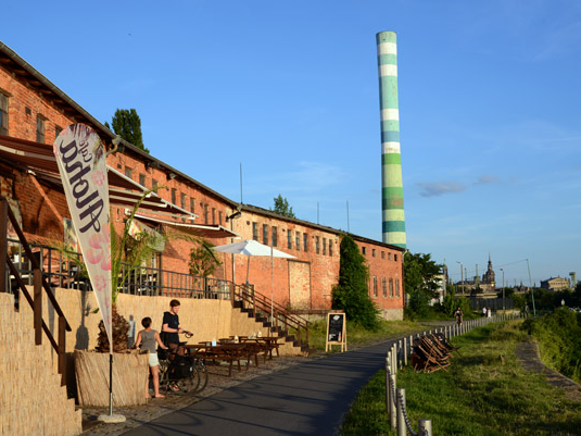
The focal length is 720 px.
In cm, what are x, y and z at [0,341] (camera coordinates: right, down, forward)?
(-329, 140, 818)

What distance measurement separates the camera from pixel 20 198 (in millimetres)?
15488

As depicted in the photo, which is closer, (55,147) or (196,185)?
(55,147)

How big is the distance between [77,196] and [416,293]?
64.9m

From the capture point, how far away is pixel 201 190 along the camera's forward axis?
1306 inches

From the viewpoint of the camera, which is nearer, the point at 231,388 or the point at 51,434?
the point at 51,434

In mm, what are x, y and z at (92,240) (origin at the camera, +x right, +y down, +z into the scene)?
(-2839, 328, 10345)

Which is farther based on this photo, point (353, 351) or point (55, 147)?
point (353, 351)

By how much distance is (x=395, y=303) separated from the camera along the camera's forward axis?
6097cm

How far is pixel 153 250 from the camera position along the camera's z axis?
15904mm

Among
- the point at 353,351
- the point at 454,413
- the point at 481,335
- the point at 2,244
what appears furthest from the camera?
the point at 481,335

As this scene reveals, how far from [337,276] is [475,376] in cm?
3092

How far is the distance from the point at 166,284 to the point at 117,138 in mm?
5465

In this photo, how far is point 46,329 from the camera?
9807 mm

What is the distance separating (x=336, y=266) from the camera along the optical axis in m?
47.3

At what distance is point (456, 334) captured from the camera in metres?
37.5

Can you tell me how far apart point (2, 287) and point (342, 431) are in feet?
15.8

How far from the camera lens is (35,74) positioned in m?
16.3

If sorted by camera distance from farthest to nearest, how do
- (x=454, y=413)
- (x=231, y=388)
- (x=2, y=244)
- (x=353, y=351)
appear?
(x=353, y=351) > (x=231, y=388) > (x=454, y=413) > (x=2, y=244)

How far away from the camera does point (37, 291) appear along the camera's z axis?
9479mm

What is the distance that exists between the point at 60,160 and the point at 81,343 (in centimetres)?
490

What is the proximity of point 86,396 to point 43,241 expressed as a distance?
5535mm

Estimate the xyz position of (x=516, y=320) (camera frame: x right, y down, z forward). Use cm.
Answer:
(1700, 768, 5359)
